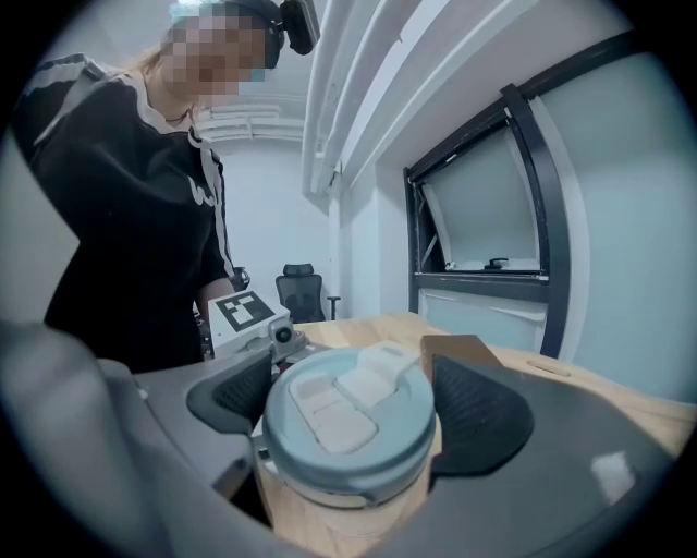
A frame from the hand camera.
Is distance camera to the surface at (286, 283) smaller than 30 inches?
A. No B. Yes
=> A
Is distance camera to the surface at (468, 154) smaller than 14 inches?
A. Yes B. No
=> B
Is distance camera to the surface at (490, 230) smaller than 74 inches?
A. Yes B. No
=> A
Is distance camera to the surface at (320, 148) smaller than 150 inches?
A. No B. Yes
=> B
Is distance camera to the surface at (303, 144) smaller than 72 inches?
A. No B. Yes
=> B
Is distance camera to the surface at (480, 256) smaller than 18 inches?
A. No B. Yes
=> A
